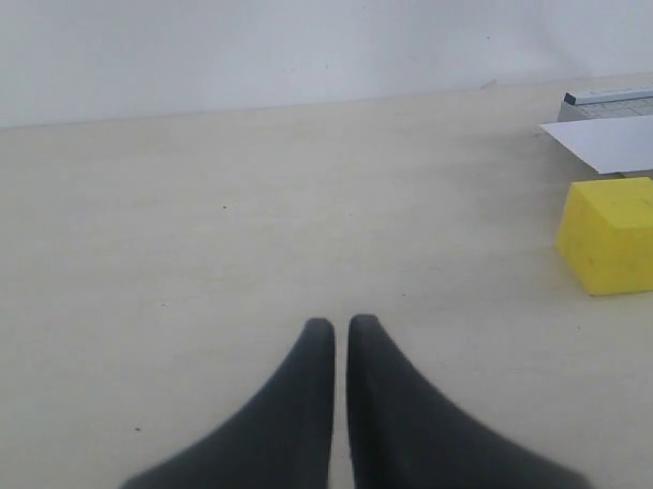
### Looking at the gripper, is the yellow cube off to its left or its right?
Right.

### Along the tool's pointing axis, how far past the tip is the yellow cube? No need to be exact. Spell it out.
Nine inches.

